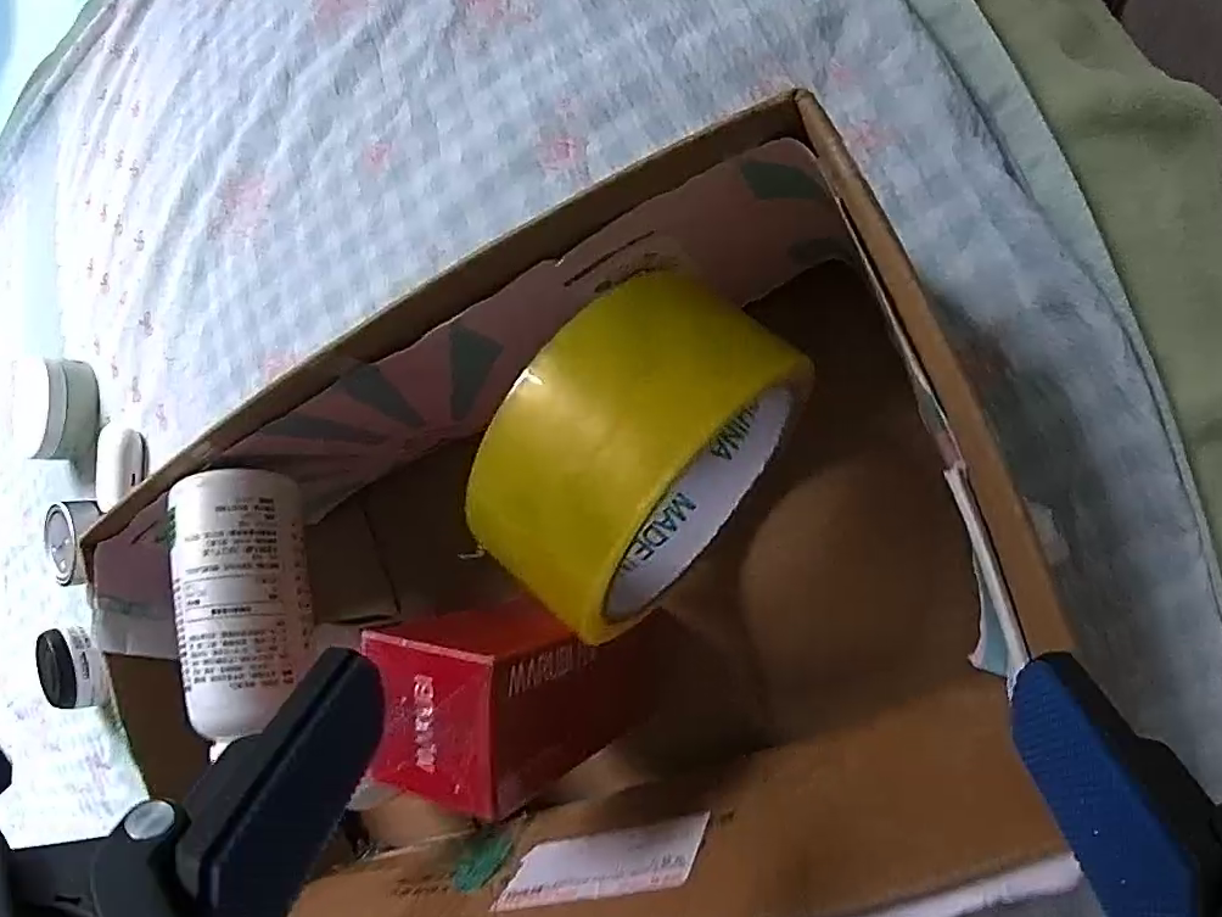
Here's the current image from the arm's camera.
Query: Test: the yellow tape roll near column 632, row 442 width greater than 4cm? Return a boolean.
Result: True
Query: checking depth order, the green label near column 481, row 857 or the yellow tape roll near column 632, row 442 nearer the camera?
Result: The yellow tape roll
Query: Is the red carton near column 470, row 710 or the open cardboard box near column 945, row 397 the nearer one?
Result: The open cardboard box
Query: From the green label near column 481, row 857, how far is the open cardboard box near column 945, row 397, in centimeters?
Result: 21.2cm
